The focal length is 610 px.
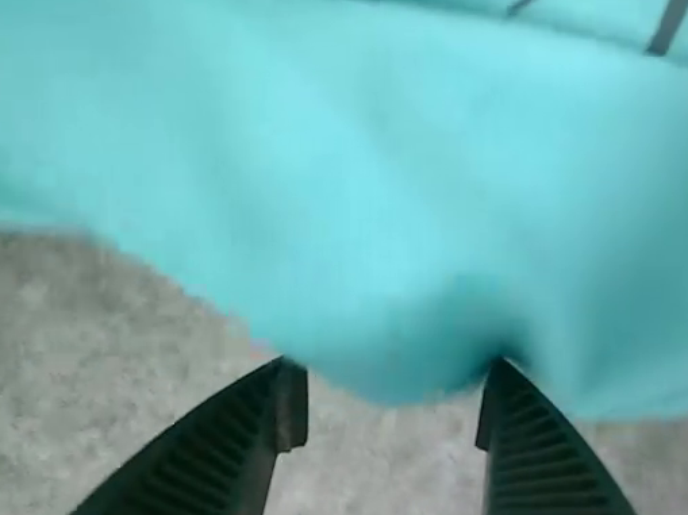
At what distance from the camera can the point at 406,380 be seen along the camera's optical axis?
0.149 m

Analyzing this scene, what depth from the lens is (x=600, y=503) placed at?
0.085 metres

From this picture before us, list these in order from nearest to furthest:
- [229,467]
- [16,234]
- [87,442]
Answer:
1. [229,467]
2. [16,234]
3. [87,442]

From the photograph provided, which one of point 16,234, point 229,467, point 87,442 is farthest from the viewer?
point 87,442

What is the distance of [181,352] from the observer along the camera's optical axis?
153mm

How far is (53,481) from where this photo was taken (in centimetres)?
17.0

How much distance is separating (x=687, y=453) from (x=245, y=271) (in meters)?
0.128

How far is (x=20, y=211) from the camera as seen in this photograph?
0.136 meters

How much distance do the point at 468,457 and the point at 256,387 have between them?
0.076 meters

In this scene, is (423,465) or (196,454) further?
(423,465)

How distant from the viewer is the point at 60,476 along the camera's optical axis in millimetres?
169

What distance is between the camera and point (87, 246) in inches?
5.62

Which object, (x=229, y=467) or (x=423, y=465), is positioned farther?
(x=423, y=465)

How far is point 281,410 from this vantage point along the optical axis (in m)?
0.117

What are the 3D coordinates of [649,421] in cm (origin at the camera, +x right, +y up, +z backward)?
(8.0, -4.3, -15.9)

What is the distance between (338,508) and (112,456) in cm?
6.4

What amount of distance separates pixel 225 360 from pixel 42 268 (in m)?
0.048

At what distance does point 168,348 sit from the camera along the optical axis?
0.153 m

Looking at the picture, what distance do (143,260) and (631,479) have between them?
0.466 ft

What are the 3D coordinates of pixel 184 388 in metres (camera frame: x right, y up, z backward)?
(-0.041, -0.034, -0.157)

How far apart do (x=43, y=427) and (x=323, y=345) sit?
0.081m

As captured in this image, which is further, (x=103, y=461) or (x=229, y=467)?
(x=103, y=461)

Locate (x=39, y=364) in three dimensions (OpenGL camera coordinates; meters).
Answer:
(-0.077, -0.027, -0.155)
